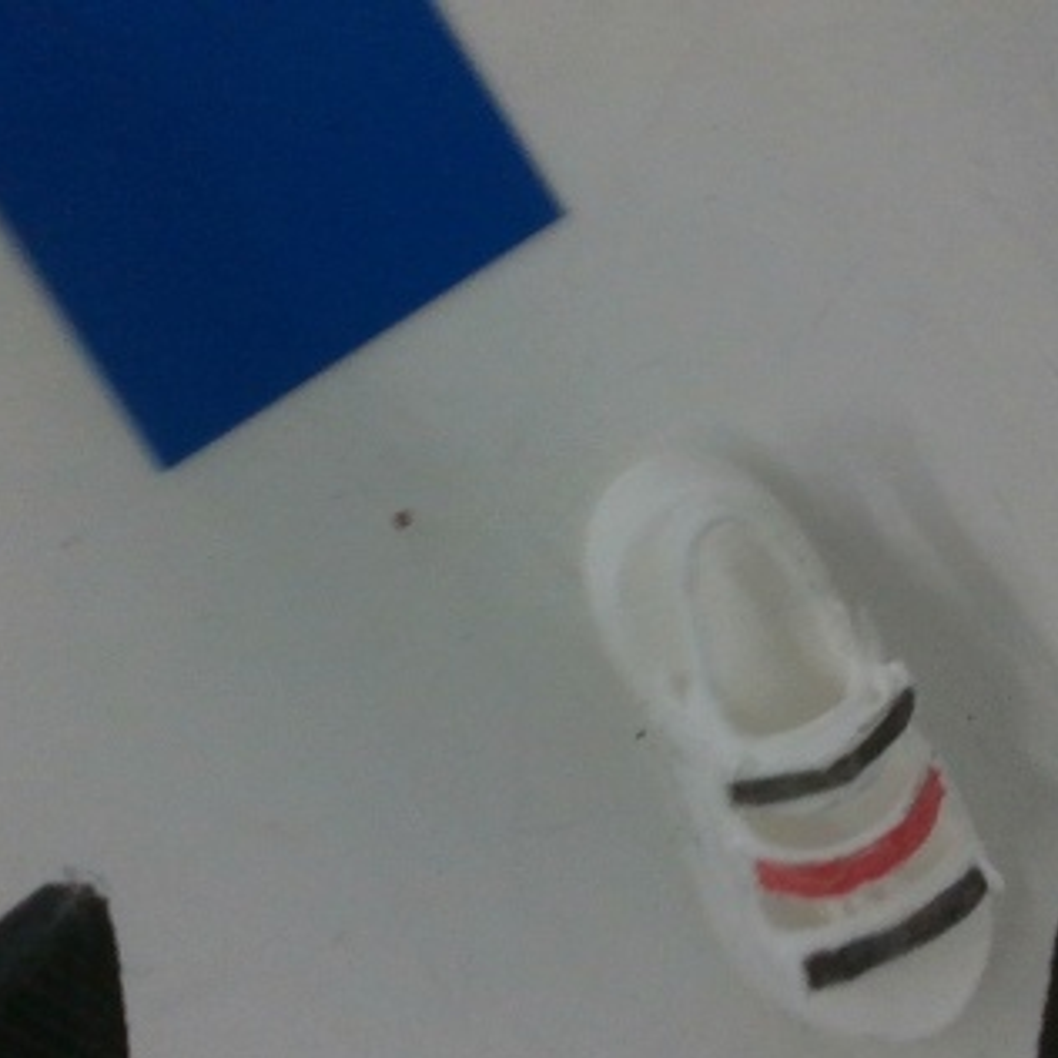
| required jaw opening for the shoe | 5.4 centimeters. |
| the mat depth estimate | 32.0 centimeters. |
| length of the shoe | 12.9 centimeters. |
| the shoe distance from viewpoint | 28.3 centimeters. |
